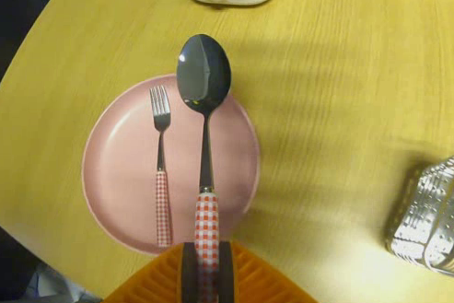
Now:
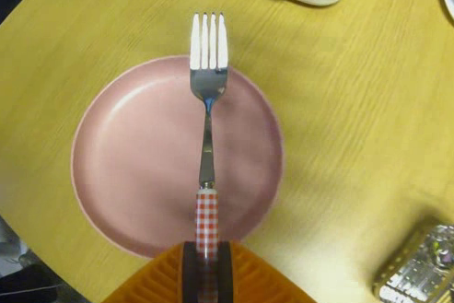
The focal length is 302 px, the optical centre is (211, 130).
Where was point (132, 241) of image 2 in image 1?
[154, 246]
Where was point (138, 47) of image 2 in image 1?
[116, 82]
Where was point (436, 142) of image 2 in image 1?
[402, 93]
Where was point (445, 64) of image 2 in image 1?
[390, 21]
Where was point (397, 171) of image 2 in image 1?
[371, 129]
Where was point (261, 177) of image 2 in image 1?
[242, 168]
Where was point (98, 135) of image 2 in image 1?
[102, 164]
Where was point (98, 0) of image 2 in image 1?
[73, 51]
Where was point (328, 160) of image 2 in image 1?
[302, 136]
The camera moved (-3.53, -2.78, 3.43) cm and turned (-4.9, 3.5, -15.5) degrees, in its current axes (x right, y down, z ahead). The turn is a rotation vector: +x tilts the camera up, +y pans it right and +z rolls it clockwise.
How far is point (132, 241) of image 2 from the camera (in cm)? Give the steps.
Match in image 1: (154, 246)
Lens distortion: too large to triangulate
Estimated depth ≈ 24.3 cm
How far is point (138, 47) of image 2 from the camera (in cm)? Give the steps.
Match in image 1: (116, 82)
Lens distortion: too large to triangulate
Estimated depth ≈ 33.5 cm
